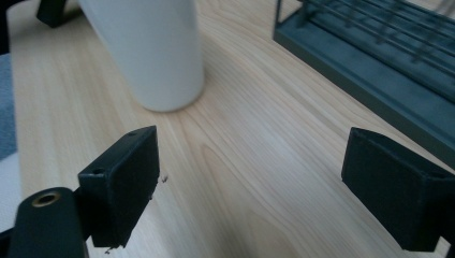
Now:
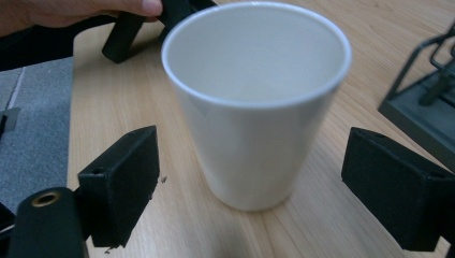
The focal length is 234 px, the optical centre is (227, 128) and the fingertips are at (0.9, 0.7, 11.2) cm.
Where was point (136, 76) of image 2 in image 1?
[74, 37]
